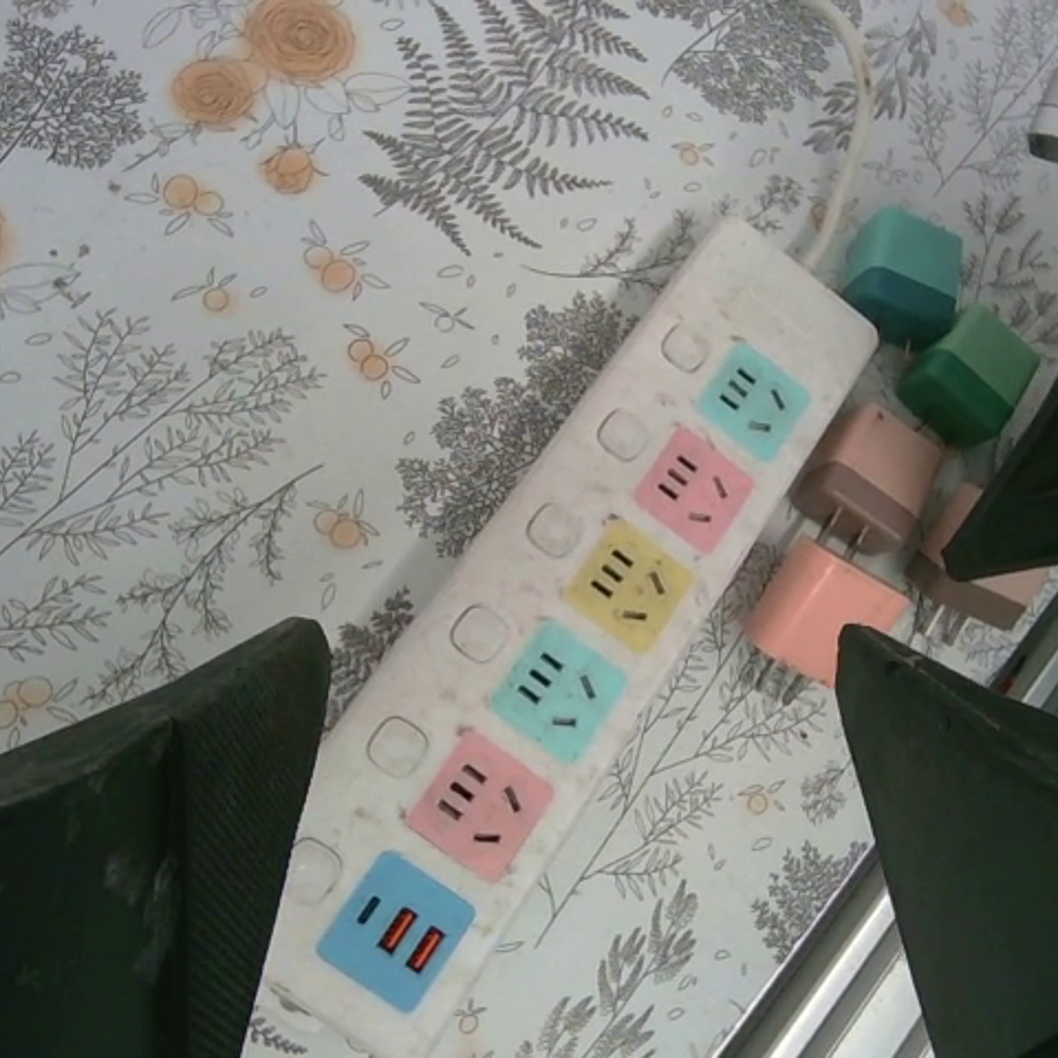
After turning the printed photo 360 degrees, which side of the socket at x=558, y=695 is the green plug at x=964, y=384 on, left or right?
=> Right.
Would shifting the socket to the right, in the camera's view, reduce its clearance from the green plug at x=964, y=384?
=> Yes.
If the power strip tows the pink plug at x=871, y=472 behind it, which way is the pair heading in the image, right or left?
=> Left.
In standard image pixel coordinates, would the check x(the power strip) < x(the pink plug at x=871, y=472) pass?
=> Yes.
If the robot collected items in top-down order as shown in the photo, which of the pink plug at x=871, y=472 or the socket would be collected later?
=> The socket.
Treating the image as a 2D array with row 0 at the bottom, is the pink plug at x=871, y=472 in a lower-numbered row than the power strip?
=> No.
